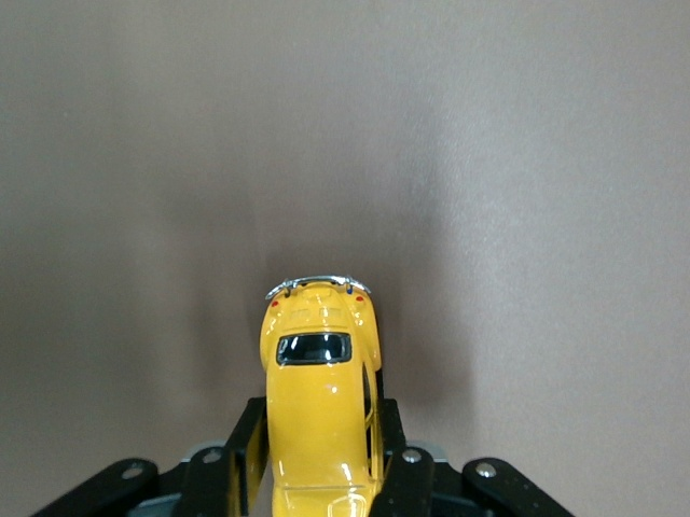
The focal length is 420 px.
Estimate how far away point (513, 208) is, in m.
0.159
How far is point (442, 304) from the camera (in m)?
0.165
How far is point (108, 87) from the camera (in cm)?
17.1
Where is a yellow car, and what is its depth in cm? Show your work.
Pixel: (319, 334)
Edges: (268, 398), (378, 395)
Size in pixels = sqrt((378 - 268)**2 + (398 - 395)**2) = 110 px
Real size ~ 3.9 cm
Distance from the camera = focal length * real size / size in pixels = 420 * 3.9 / 110 = 14.9 cm
